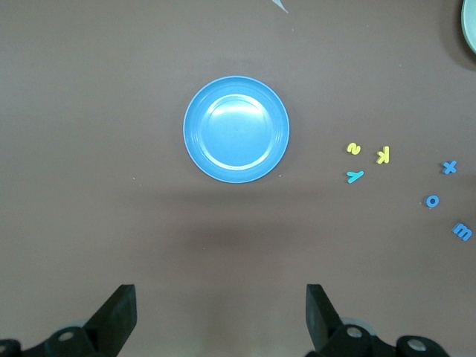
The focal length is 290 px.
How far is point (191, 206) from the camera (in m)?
0.586
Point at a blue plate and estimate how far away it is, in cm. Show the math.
Pixel: (236, 122)
Opposite edges: (198, 92), (273, 167)
Size in the image = sqrt((273 - 198)^2 + (167 - 92)^2) = 106 px
Actual size ≈ 19.7 cm
Depth = focal length * actual size / size in the image = 290 * 19.7 / 106 = 53.9 cm
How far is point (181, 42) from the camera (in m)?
0.529
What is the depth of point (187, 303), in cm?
62.6
